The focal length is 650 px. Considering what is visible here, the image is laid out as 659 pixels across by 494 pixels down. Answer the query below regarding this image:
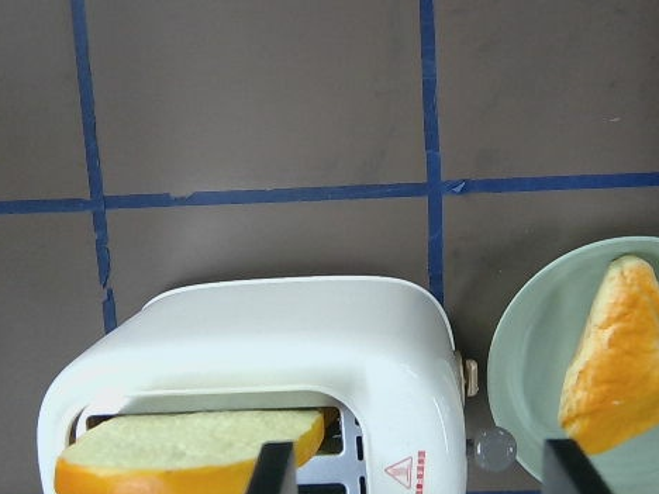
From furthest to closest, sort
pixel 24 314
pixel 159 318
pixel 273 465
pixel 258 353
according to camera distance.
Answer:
pixel 24 314
pixel 159 318
pixel 258 353
pixel 273 465

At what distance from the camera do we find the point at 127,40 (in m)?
0.456

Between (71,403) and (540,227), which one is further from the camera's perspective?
(540,227)

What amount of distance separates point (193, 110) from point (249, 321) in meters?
0.186

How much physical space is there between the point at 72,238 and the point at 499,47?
33.4 centimetres

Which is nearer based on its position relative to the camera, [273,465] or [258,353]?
[273,465]

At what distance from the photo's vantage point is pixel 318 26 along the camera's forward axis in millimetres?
435

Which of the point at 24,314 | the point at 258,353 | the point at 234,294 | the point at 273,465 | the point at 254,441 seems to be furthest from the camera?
the point at 24,314

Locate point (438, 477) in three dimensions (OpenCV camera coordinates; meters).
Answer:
(0.053, 0.113, 0.317)

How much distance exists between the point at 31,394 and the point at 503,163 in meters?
0.402

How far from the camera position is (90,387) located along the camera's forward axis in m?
0.334

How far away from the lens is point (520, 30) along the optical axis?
41.7 cm

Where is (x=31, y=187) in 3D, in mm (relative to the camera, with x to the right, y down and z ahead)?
(-217, -43, 489)

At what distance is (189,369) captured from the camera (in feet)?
1.070

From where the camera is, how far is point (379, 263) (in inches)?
18.29

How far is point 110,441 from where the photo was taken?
0.986 ft

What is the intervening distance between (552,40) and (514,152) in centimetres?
7.7

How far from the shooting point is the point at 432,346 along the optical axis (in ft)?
1.074

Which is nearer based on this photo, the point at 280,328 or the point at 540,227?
the point at 280,328

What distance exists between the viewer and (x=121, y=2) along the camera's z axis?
1.478 feet

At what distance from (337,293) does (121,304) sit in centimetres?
19.4

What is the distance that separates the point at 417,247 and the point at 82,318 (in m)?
0.259

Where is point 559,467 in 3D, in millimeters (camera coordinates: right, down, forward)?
(49, 47, 137)
